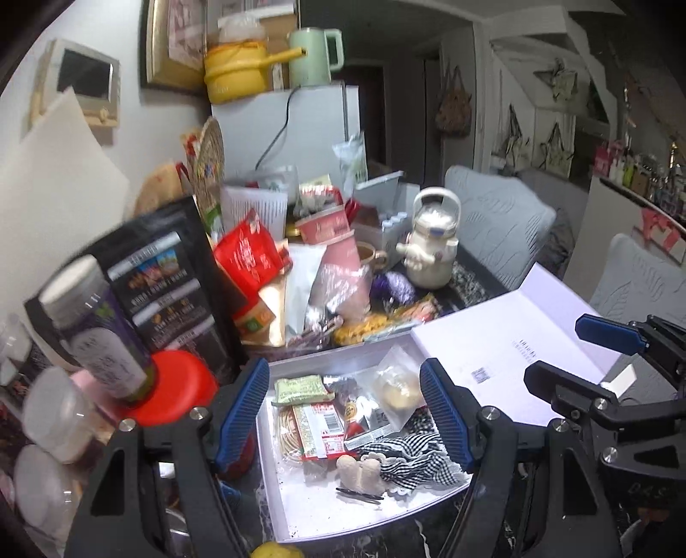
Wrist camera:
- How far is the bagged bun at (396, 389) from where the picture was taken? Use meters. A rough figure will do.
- around 0.27 meters
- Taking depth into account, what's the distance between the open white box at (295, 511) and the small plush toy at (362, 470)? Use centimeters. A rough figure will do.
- around 10 centimeters
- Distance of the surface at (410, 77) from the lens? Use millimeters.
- around 2378 millimeters
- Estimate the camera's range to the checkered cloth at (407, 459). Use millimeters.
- around 214 millimeters
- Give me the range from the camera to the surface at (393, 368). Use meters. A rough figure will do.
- around 0.28 meters
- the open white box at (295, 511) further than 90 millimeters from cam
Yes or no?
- yes
